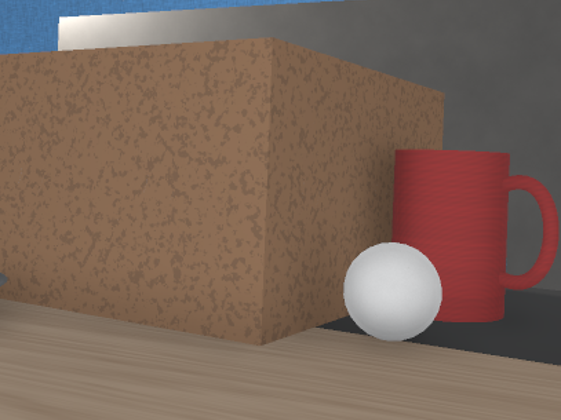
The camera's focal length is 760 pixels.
Query: Is the mug at x=467, y=226 further back in the scene than the ball at x=392, y=291? (yes/no)
Result: yes
Query: What's the 3D distance the mug at x=467, y=226 to the spot at x=547, y=58? No need to be exact.
Result: Roughly 58 cm in a straight line.
Query: am i right that the spot at x=423, y=200 is further from camera than the spot at x=429, y=128
(yes/no)
Result: no
